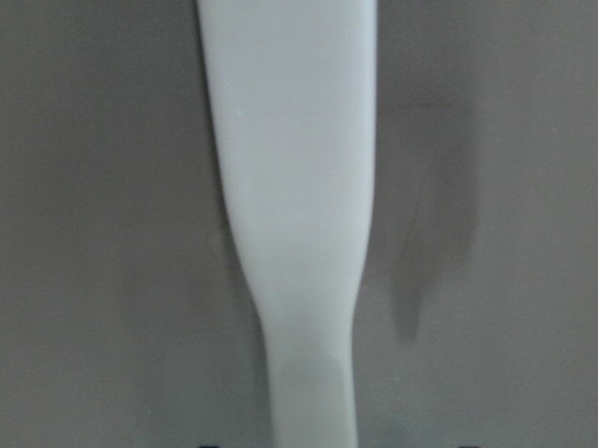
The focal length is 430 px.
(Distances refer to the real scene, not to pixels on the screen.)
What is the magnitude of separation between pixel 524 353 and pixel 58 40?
225mm

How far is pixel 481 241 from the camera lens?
0.178m

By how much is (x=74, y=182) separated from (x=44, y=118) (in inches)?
0.94

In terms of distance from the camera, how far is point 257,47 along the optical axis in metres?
0.139

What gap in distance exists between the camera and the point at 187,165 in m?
0.158

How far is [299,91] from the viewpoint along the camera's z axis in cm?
14.4

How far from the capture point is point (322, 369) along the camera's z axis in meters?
0.178

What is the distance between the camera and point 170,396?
188 mm

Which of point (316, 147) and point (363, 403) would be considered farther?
point (363, 403)

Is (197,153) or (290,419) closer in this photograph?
(197,153)

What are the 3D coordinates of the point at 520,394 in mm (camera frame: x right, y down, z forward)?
(105, 82, 205)

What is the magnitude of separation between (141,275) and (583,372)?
0.676 ft

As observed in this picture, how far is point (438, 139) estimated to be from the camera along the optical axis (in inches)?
6.42

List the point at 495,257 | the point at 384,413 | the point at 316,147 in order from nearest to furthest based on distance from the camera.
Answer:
the point at 316,147 < the point at 495,257 < the point at 384,413

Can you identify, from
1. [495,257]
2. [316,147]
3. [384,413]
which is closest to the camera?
[316,147]

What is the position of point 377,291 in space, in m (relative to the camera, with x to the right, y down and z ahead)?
(0.033, 0.029, 0.181)

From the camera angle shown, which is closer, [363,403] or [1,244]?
[1,244]

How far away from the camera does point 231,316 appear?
179 mm

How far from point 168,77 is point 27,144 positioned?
0.180 ft

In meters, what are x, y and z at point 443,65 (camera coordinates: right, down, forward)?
(0.051, -0.056, 0.155)

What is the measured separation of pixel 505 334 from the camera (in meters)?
0.193

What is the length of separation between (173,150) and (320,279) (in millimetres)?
73

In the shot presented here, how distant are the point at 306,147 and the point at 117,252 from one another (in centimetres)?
8.3
